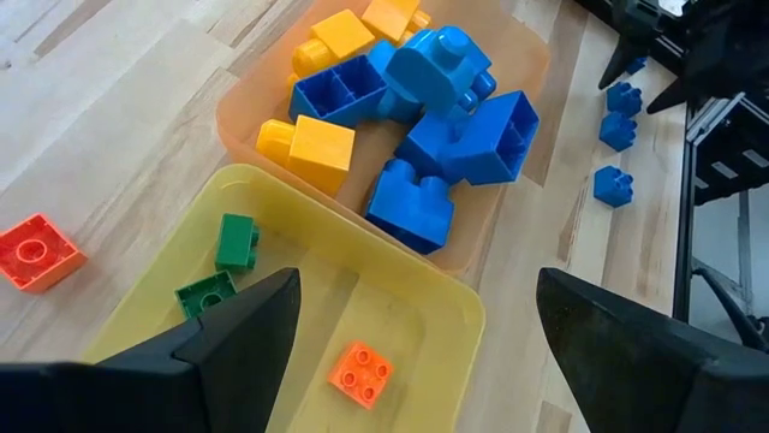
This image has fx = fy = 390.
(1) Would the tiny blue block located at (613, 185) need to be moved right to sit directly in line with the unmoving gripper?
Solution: no
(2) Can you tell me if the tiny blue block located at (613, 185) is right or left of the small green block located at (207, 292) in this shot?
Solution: right
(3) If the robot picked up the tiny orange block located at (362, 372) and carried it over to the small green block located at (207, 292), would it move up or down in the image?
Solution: up
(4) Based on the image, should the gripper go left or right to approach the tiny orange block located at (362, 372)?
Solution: left
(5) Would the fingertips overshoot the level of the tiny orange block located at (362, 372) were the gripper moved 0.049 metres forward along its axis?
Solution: no
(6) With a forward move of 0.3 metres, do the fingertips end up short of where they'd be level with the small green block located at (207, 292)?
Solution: no
